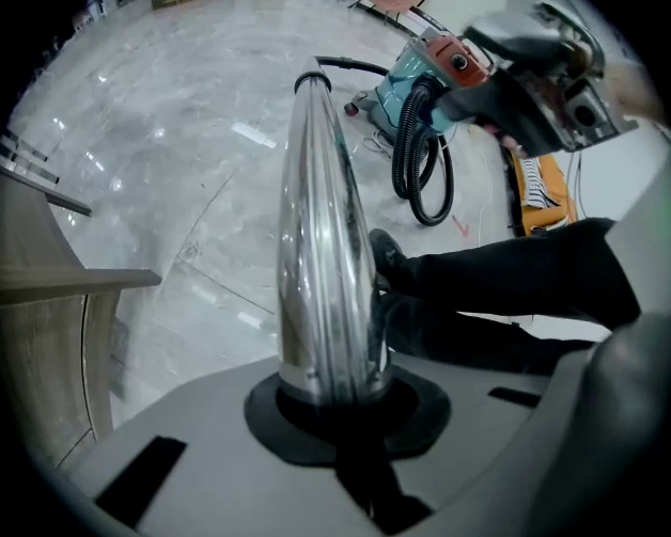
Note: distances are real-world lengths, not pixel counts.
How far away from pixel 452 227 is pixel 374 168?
0.439 metres

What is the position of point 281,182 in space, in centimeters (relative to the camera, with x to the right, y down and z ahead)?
(-14.5, -23.2, 39.3)

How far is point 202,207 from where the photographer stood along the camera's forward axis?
0.324 m

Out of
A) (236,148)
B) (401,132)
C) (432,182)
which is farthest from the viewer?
(432,182)

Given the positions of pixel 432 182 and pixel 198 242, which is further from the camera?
pixel 432 182

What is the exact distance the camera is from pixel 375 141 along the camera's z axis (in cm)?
48.9

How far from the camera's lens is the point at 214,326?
1.060 feet

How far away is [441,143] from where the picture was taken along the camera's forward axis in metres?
0.576

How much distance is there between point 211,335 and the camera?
318 mm

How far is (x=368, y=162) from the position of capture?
0.481 metres

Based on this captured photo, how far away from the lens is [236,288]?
1.141 feet

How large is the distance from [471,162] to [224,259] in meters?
1.448

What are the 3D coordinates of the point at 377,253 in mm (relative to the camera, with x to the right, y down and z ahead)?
(121, -43, 454)

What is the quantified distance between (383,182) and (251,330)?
59.2cm

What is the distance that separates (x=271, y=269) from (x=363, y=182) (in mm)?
379

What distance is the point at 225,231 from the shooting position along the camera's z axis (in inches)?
13.55

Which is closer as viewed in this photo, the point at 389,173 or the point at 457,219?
the point at 389,173

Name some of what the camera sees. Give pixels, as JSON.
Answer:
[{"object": "long chrome metal wand", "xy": [322, 231]}]
